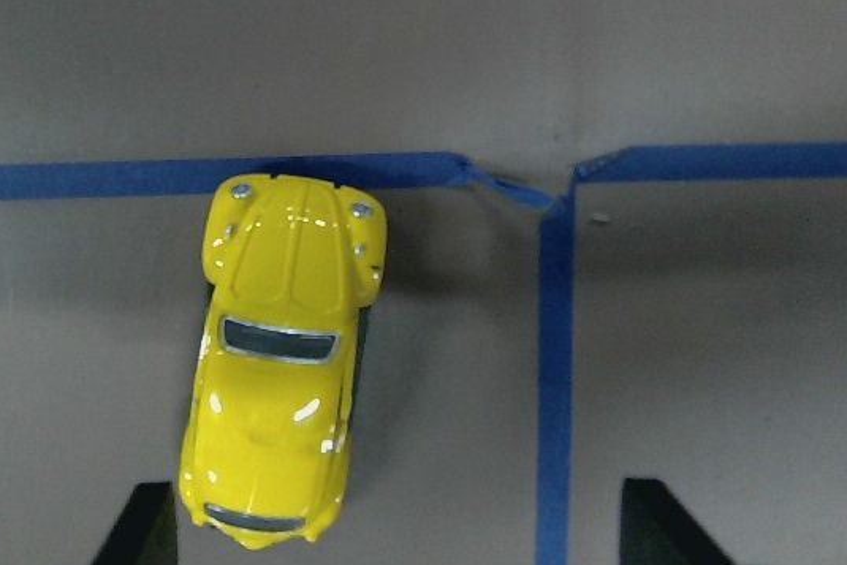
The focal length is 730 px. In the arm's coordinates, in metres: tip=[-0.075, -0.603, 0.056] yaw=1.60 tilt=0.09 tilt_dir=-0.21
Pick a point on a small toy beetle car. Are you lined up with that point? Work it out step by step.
Small toy beetle car: pixel (282, 374)
Going straight down, the gripper lands at: (389, 376)
Gap right in the picture ~ -0.028 m
Gap up in the picture ~ 0.016 m
Picture right, in the arm's axes = (cos(yaw), sin(yaw)) = (cos(1.60), sin(1.60)) = (-0.029, 1.000)
Picture up, in the arm's axes = (-sin(yaw), cos(yaw)) = (-1.000, -0.029)
Move = gap right * picture right + gap up * picture up = -0.028 * (-0.029, 1.000) + 0.016 * (-1.000, -0.029) = (-0.015, -0.028) m
Target = tip + move = (-0.075, -0.603) + (-0.015, -0.028) = (-0.090, -0.631) m
Length of the move = sqrt((-0.015)**2 + (-0.028)**2) = 0.032 m
Lined up (within 0.02 m)? 0.032 >= 0.02, so no
